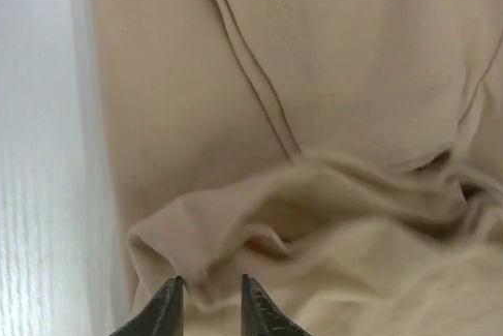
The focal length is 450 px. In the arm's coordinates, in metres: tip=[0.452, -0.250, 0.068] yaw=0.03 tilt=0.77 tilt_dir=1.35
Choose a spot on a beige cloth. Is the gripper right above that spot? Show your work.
Beige cloth: at (348, 123)
Going straight down, the gripper lands at: (198, 274)
Error right in the picture ≈ 0.068 m
Error up in the picture ≈ 0.059 m
Picture right, in the arm's axes = (cos(yaw), sin(yaw)) = (cos(0.03), sin(0.03)) = (1.000, 0.030)
Picture up, in the arm's axes = (-sin(yaw), cos(yaw)) = (-0.030, 1.000)
Move = error right × picture right + error up × picture up = 0.068 × (1.000, 0.030) + 0.059 × (-0.030, 1.000) = (0.066, 0.061) m
Goal = tip + move = (0.452, -0.250) + (0.066, 0.061) = (0.518, -0.189) m
Distance to move = √(0.066² + 0.061²) = 0.090 m
Lined up (within 0.02 m)? 0.090 ≥ 0.02, so no
